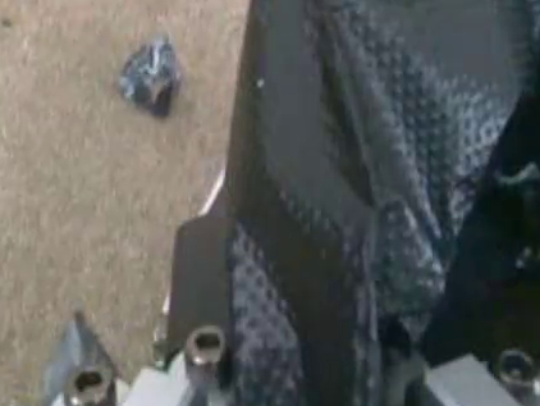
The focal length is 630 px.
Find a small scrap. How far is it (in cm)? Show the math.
Pixel: (151, 74)
Edge pixels: (128, 59), (180, 85)
Span in the image = sqrt((180 - 128)^2 + (85 - 59)^2) = 58 px
Real span: about 3.9 cm
Distance = focal length * real span / span in the image = 630 * 3.9 / 58 = 42.4 cm
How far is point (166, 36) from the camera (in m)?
0.458
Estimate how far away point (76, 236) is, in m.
0.398
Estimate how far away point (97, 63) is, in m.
0.433
